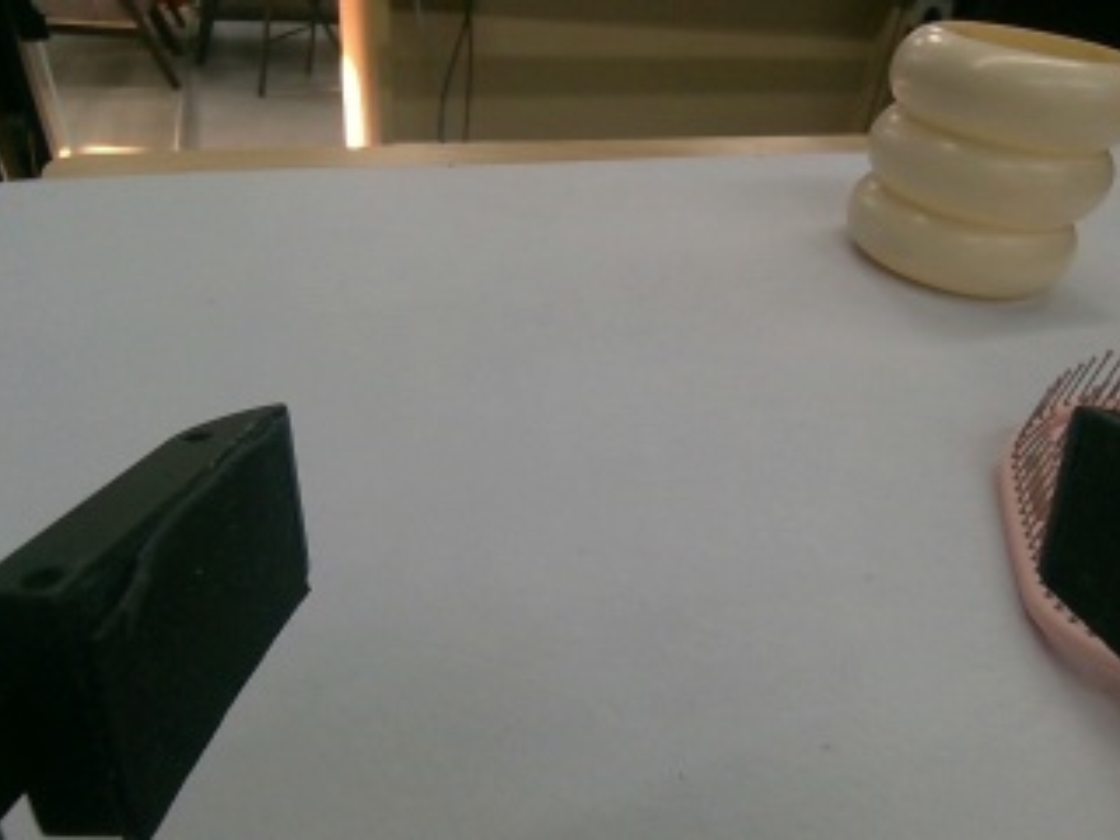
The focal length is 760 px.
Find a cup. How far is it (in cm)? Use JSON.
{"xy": [1002, 159], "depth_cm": 30.6}
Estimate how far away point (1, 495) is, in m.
0.182
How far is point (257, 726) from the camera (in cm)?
14.6
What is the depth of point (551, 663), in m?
0.165
